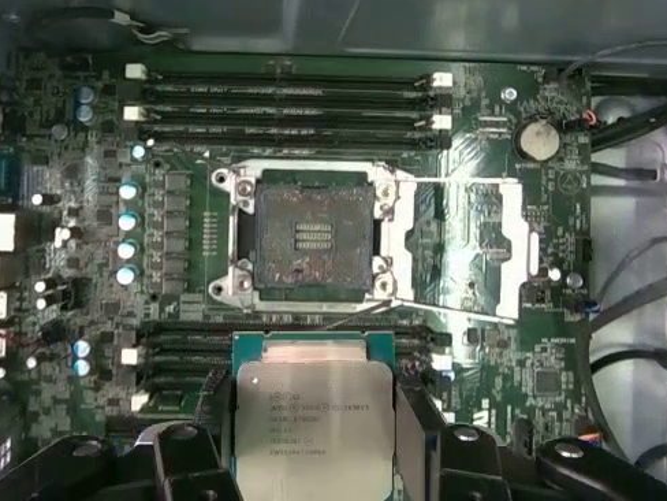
**how wide is the open socket @ (315, 236), more than 4 cm?**
Yes.

**What's the as-the-crow-flies distance from the cpu @ (315, 414) to the motherboard @ (480, 117)? No need to be exact.**
Approximately 19 cm.

**Seen from the camera, which is farther off, the cpu @ (315, 414) or the open socket @ (315, 236)?**
The farther one is the open socket.

**I'd like the distance from the camera to the motherboard @ (480, 117). No need to be exact.**
28 cm from the camera.

